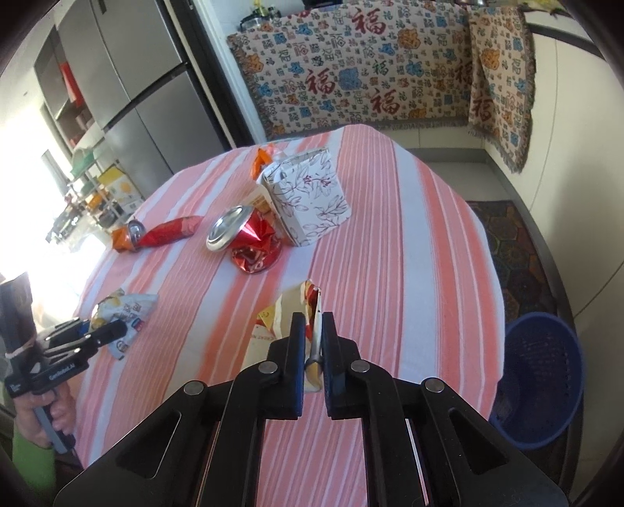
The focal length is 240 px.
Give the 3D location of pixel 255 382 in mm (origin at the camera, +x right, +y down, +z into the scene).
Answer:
(-17, 39, 67)

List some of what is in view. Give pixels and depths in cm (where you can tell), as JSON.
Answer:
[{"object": "crumpled white-and-yellow paper wrapper", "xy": [281, 316], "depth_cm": 13.1}, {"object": "flowered paper box", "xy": [308, 199], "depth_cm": 20.9}, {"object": "blue basket", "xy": [538, 374]}]

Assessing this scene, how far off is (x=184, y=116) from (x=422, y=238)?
46.28 inches

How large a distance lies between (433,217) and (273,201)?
155mm

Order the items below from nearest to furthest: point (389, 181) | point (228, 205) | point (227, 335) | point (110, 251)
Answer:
point (227, 335) < point (389, 181) < point (228, 205) < point (110, 251)

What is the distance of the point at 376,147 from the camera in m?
0.318

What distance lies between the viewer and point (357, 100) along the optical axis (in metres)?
0.806

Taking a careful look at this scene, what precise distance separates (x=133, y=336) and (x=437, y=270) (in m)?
0.318

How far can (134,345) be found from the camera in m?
0.203

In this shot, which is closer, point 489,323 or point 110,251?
point 489,323

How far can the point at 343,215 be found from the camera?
24.2cm

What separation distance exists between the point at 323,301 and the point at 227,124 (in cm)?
103.4

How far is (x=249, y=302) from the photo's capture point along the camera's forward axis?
21.3 centimetres

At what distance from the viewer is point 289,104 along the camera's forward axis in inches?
34.21

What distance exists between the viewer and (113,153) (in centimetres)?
106.0

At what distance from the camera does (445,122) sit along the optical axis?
797 mm

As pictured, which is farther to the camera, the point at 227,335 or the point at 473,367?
the point at 227,335

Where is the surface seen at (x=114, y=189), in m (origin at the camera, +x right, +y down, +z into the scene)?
(-1.477, -0.518, 1.332)
